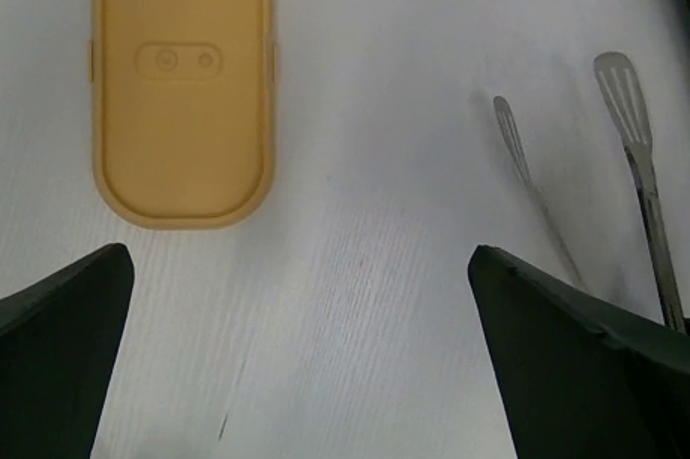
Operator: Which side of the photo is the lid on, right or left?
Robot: left
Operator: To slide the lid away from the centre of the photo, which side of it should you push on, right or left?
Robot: right
